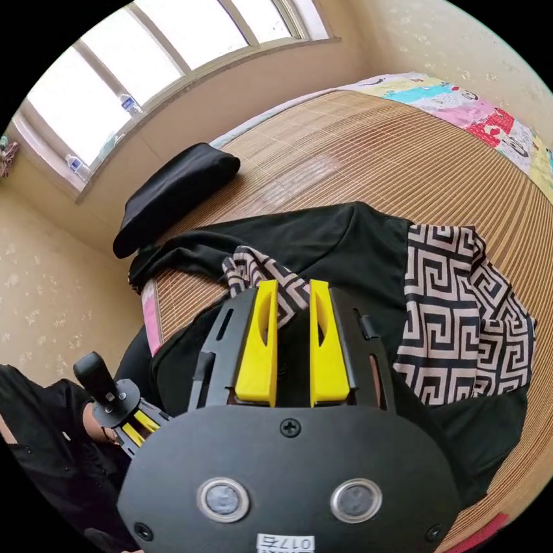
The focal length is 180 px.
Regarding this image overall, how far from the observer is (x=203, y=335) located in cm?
20.5

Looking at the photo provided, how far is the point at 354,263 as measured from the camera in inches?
6.74

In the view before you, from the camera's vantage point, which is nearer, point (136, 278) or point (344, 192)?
point (344, 192)

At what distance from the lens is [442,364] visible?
100 millimetres

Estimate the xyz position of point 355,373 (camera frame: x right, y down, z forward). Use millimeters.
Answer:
(30, 37, 60)

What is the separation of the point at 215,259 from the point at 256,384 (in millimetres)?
204

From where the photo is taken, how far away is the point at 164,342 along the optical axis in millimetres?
221

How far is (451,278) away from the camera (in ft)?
0.395

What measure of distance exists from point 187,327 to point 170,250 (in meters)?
0.145

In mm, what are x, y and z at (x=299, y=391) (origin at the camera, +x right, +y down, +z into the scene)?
(19, 100, 138)

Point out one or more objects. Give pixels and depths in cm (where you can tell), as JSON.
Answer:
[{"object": "woven bamboo mat", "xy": [380, 157], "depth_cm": 23.6}, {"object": "window", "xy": [147, 66]}, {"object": "black-and-cream patterned garment", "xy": [466, 319]}, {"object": "black pants", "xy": [343, 242], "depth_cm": 18.6}]

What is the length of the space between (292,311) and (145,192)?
47.1 cm

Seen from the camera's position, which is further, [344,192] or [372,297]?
[344,192]

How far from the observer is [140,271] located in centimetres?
29.9

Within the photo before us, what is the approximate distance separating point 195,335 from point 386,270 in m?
0.227

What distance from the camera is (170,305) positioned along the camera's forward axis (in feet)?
0.871

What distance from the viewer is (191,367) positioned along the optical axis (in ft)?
0.632

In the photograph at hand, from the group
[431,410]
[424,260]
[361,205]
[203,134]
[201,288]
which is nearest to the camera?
[431,410]
